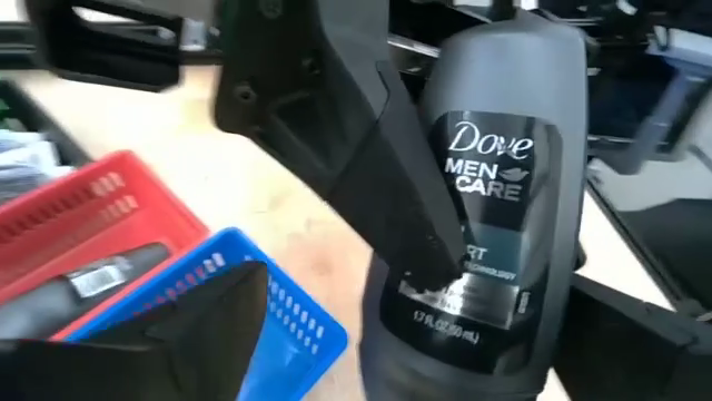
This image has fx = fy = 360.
What's the distance from my viewpoint to point (554, 233)? No need to be exact.
3 in.
Work out how far point (382, 205) is from the camera's viewpoint. No need to be exact.
3 in.
How far away does point (196, 294) sit from the point where this was shot? No need to be exact.
3 in.
